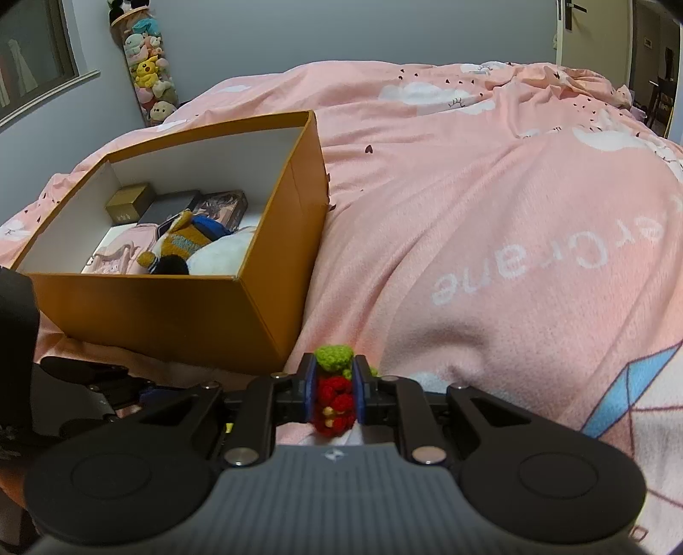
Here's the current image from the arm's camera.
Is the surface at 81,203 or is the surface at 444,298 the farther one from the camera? surface at 81,203
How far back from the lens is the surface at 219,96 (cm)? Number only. 82.6
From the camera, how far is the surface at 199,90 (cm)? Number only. 170.5
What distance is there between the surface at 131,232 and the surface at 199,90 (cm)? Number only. 201.6
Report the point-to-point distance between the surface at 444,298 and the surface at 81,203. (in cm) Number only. 41.5
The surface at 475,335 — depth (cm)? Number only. 10.2
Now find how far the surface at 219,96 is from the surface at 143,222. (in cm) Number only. 72.6
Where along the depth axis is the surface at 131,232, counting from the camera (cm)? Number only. 29.1
